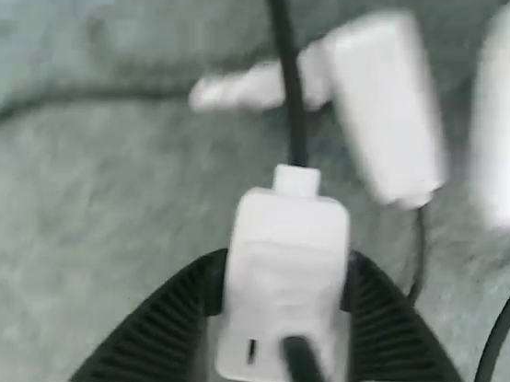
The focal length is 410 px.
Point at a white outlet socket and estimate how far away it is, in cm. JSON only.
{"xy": [282, 280], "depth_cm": 10.9}
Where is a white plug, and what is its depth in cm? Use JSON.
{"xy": [246, 87], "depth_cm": 12.4}
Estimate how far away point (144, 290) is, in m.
0.173
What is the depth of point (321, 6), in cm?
12.6
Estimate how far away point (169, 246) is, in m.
0.163
